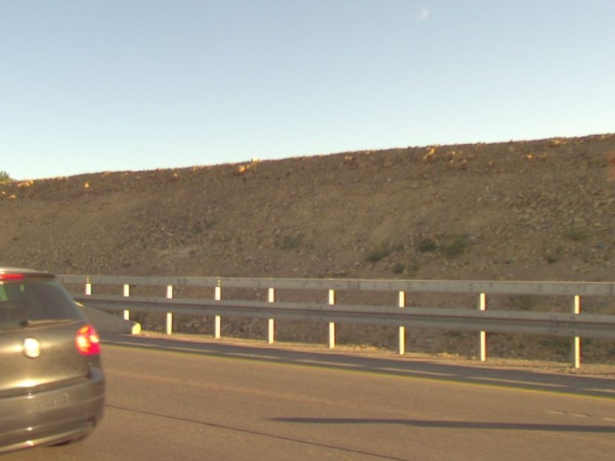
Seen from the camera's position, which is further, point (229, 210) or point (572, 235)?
point (229, 210)

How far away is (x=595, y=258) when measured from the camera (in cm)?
1605

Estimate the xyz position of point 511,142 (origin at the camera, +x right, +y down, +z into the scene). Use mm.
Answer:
(5858, -2489, 22422)

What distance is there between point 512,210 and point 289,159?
32.0 feet

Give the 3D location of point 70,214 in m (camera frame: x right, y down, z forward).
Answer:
(-9.71, -0.67, 29.24)

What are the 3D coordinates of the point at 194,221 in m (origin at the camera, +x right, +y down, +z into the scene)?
(-3.86, -0.28, 24.72)

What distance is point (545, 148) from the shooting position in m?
21.3

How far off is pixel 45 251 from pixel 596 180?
18468 millimetres

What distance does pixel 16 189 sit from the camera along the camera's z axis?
34.7 metres

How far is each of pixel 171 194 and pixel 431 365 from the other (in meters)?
18.5

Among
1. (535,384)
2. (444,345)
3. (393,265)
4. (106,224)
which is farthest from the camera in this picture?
(106,224)

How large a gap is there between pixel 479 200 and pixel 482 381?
37.2 ft

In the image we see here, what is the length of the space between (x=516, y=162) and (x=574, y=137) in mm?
1993

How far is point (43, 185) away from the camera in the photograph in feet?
112

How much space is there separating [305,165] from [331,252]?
20.6ft

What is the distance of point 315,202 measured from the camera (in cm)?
2309

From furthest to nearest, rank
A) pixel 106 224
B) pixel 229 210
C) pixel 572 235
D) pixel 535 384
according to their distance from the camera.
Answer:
pixel 106 224 → pixel 229 210 → pixel 572 235 → pixel 535 384

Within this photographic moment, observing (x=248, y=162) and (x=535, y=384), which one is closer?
(x=535, y=384)

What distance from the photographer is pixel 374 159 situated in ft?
80.0

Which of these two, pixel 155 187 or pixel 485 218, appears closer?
pixel 485 218

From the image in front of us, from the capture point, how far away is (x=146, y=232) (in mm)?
25408

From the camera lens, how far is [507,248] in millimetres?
17419

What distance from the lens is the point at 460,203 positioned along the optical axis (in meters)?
20.1
